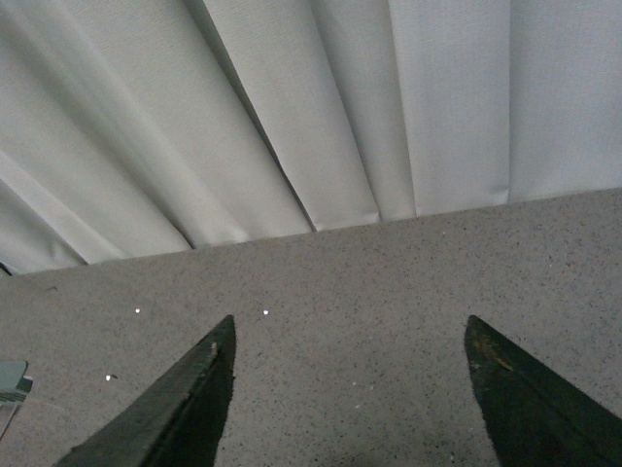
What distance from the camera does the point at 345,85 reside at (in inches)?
13.76

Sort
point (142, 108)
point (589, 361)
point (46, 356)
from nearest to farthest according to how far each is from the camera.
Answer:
point (589, 361) < point (142, 108) < point (46, 356)

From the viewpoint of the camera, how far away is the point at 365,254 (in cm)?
43.9

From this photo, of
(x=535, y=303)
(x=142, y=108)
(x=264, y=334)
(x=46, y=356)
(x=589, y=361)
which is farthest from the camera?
(x=46, y=356)

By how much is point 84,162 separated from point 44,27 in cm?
14.9

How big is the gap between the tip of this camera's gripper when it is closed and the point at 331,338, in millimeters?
301

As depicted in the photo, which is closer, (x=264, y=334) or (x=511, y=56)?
(x=511, y=56)

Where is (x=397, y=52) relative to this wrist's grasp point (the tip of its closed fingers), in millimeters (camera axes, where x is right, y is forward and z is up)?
(56, 188, 162)

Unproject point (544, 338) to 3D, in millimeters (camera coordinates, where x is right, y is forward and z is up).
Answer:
(197, 323, -84)

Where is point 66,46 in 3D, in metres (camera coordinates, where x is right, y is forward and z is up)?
(-0.218, 0.342, 0.171)

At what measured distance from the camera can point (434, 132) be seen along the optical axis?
1.128 feet

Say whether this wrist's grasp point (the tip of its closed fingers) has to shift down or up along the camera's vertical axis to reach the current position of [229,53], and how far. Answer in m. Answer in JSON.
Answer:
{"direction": "up", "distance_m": 0.163}

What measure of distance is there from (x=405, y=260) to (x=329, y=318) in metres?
0.10

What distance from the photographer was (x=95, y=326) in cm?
51.4

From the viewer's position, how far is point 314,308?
41.8 cm

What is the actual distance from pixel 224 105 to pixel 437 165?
210 mm

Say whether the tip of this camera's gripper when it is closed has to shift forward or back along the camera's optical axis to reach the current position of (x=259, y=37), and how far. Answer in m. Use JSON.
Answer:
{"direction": "forward", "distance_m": 0.181}

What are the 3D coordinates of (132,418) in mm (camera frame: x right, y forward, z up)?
(-30, 64, -30)

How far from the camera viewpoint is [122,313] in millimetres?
513

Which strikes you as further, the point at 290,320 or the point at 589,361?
the point at 290,320

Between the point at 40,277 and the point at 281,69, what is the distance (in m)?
0.57

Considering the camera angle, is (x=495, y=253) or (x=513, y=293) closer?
(x=513, y=293)

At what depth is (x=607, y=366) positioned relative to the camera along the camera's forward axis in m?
0.30

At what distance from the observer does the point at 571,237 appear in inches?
14.50

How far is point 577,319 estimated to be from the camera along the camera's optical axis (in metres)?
0.32

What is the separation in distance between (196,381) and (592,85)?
389 millimetres

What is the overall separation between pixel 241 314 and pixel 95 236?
0.26 meters
